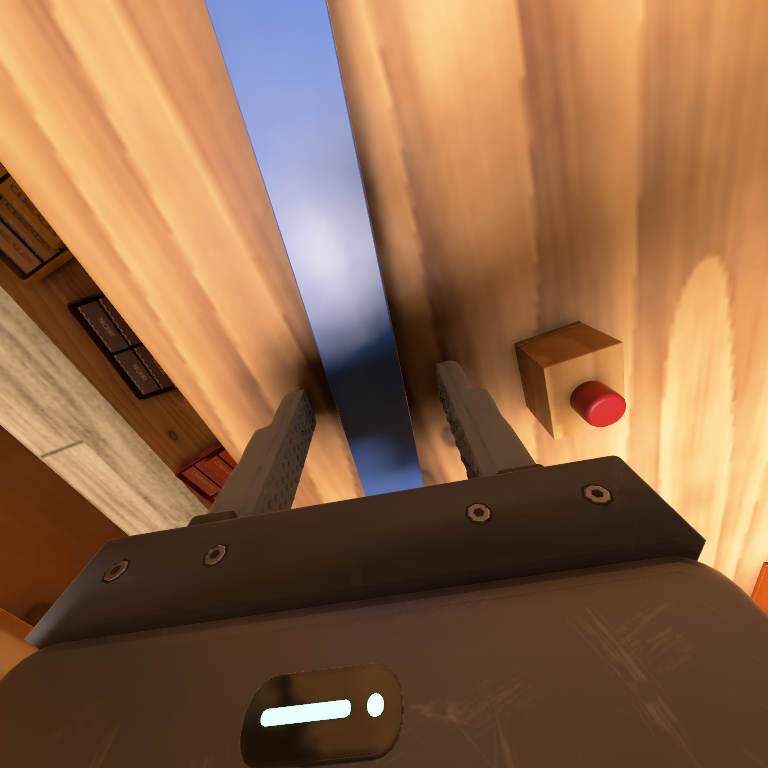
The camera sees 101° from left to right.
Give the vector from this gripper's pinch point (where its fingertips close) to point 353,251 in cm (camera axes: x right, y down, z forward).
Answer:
(-0.6, -5.3, -4.0)

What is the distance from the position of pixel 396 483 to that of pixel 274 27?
174 mm

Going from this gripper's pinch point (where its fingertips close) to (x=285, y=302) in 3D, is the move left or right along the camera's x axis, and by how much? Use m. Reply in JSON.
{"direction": "left", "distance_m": 0.040}

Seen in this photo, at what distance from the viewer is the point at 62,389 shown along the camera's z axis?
97.5 cm

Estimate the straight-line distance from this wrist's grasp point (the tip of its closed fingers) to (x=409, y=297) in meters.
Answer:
0.049

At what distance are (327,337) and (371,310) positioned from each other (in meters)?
0.021

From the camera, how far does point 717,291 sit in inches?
5.82

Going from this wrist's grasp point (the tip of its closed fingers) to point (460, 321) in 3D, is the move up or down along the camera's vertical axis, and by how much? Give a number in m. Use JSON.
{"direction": "up", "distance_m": 0.035}

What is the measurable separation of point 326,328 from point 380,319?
0.072 feet

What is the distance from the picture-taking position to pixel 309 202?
10.5cm

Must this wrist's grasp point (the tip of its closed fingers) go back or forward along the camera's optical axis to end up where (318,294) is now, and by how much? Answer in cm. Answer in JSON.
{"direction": "back", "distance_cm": 3.4}

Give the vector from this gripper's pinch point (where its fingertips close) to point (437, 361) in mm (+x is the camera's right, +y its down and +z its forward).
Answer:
(33, -16, 8)

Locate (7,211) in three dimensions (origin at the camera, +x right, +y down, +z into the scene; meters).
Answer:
(-0.577, -0.264, 0.479)

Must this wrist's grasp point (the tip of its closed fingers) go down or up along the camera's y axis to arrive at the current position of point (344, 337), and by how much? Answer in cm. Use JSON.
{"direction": "up", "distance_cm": 2.4}

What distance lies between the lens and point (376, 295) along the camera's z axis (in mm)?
120

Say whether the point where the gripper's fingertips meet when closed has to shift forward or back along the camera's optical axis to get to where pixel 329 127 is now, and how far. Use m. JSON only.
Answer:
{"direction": "back", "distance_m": 0.056}

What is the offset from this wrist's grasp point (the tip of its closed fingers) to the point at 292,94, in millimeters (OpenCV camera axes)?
(-22, -90, -60)

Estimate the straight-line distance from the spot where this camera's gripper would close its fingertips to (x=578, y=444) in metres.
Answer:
0.131

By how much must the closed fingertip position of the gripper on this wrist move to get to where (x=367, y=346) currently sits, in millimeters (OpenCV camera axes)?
(-2, -20, -24)

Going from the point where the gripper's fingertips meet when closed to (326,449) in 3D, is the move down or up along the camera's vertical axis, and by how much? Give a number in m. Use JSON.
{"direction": "down", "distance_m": 0.034}
